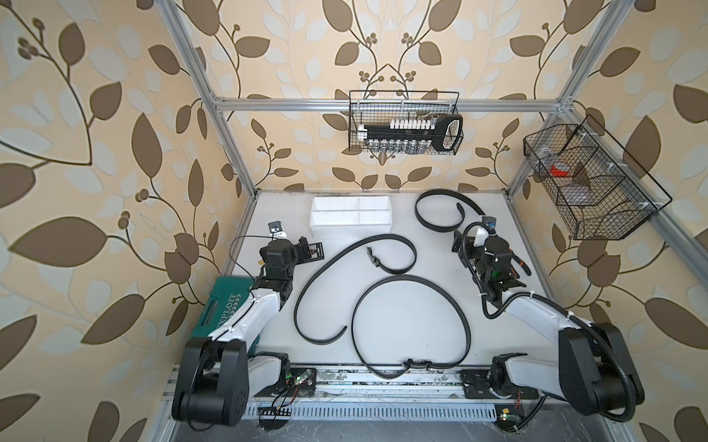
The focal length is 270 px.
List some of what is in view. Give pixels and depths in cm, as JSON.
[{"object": "red item in basket", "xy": [562, 173], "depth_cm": 83.3}]
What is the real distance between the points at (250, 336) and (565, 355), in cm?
54.2
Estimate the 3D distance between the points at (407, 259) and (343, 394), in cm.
47.4
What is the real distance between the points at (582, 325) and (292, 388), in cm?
69.0
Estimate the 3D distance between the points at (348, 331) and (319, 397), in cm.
18.8
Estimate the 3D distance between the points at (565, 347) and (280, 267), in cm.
59.6
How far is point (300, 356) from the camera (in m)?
0.839
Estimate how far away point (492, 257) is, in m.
0.672
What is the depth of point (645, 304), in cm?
67.3
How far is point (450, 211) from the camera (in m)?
1.155
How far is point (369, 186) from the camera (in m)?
1.251
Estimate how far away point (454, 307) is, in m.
0.887
